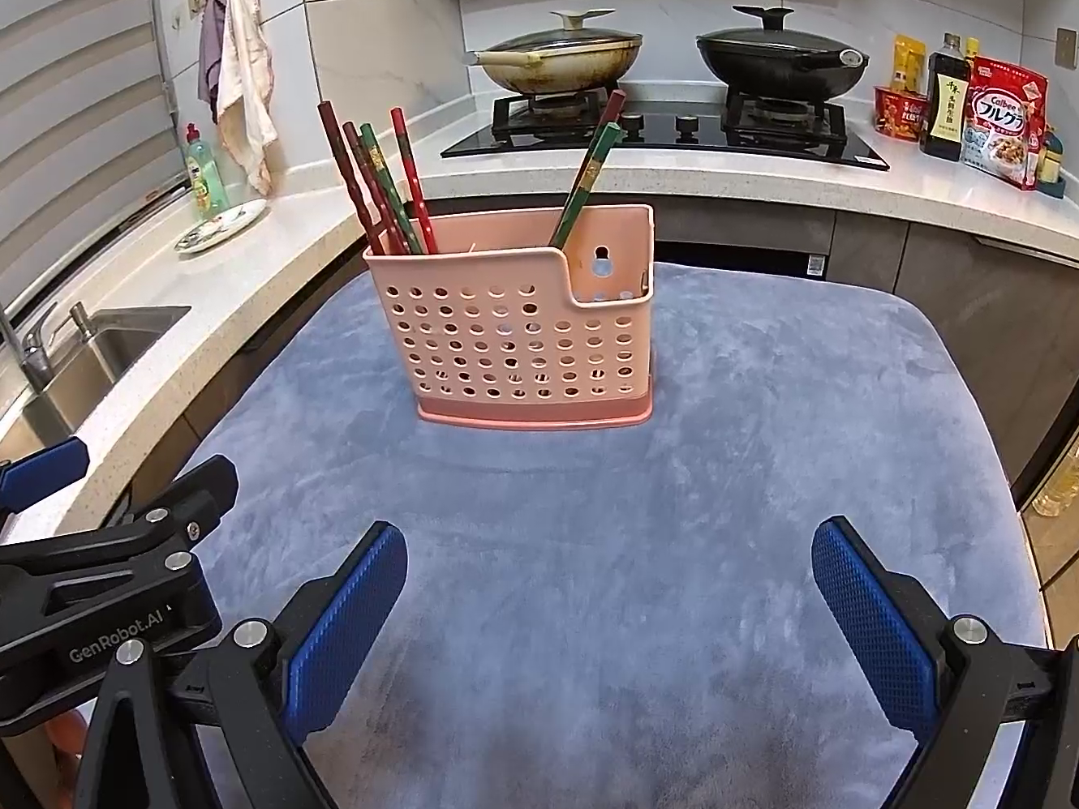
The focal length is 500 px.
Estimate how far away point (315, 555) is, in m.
0.284
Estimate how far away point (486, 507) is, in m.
0.318
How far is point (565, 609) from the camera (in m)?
0.264
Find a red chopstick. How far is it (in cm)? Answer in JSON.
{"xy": [324, 107], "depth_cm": 23.3}
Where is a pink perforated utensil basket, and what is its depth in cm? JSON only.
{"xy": [518, 334], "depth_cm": 31.6}
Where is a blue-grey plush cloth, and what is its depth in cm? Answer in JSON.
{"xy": [608, 685], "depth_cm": 22.9}
